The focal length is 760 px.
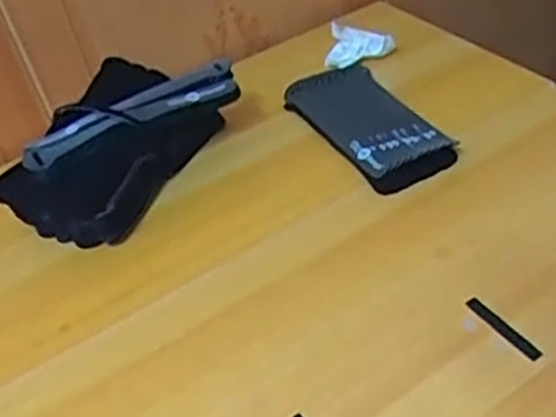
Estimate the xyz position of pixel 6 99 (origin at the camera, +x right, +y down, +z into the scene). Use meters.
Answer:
(-0.267, -0.108, 0.795)

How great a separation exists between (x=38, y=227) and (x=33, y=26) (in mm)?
210

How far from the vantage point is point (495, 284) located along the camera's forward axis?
0.569 m

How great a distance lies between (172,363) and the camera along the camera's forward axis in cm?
57.1

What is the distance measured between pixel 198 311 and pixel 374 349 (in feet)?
0.480

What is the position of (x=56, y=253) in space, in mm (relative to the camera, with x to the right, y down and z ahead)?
(-192, 40, 690)

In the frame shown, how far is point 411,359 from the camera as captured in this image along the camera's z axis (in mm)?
531

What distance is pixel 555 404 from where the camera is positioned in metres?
0.474

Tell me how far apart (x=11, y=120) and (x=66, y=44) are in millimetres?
96

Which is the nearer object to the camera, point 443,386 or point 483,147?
point 443,386

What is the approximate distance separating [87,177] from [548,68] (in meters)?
1.038

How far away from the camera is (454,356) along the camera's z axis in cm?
52.3

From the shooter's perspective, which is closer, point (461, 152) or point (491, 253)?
point (491, 253)

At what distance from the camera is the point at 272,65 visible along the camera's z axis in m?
0.842

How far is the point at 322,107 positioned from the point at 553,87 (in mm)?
232

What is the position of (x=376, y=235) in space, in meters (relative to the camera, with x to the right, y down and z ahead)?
(0.082, 0.023, 0.629)

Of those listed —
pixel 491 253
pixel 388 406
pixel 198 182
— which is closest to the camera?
pixel 388 406

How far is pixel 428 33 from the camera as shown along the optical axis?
2.810 feet

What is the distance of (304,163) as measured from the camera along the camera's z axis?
2.399 feet

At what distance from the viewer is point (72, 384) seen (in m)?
0.568

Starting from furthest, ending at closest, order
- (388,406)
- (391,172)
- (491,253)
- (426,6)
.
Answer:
(426,6) → (391,172) → (491,253) → (388,406)

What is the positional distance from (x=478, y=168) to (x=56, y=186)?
36.7cm

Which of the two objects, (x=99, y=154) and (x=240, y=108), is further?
(x=240, y=108)
